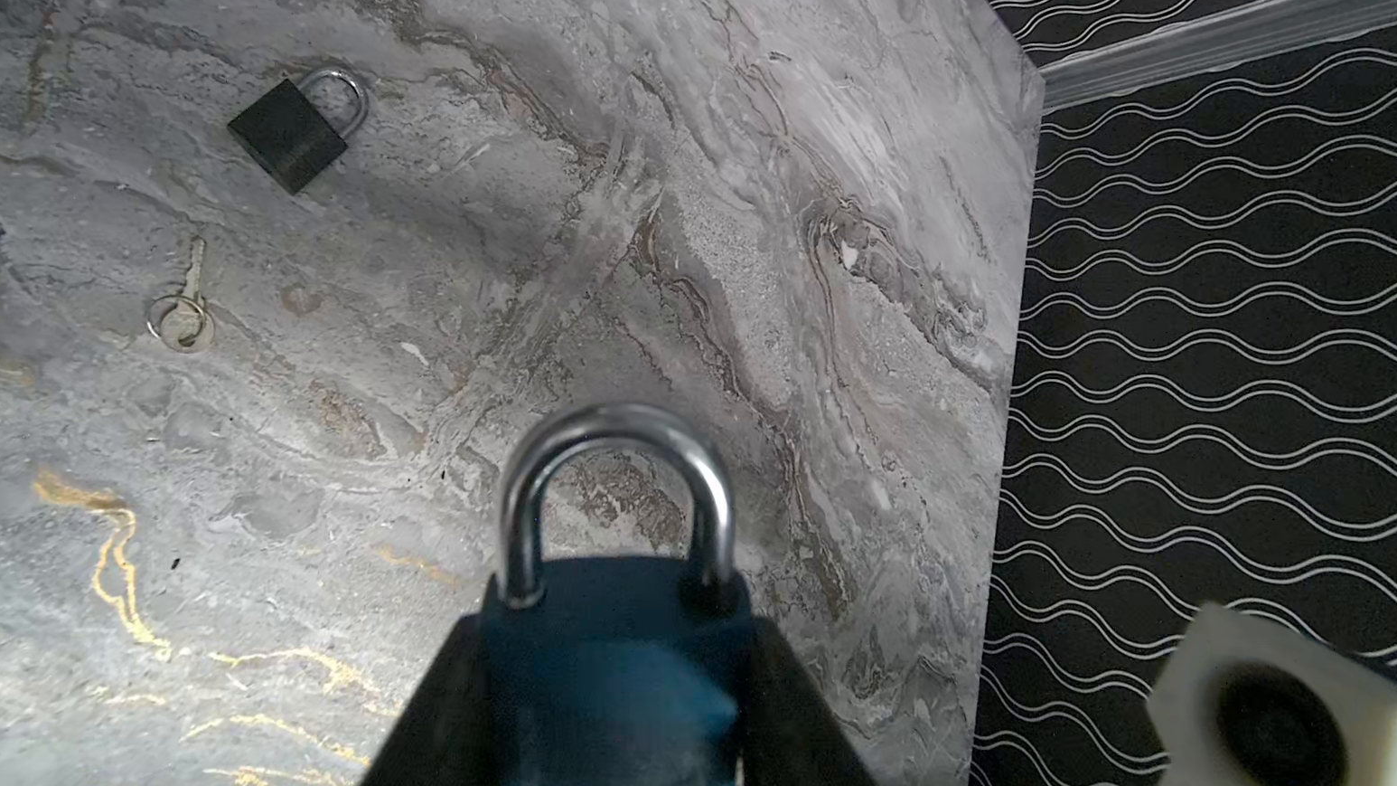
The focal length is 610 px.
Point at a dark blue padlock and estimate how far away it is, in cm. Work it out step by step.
Position in the image: (614, 637)
Endpoints: (483, 631), (749, 602)
Span in the image = √((749 − 483)² + (631 − 602)²) = 268 px
Real span ≈ 3.6 cm
Depth = focal length × real span / span in the image = 610 × 3.6 / 268 = 8.2 cm
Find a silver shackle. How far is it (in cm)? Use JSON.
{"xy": [584, 430], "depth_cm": 7.7}
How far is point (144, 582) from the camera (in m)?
0.215
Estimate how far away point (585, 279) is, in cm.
32.4
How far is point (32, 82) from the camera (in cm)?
20.0
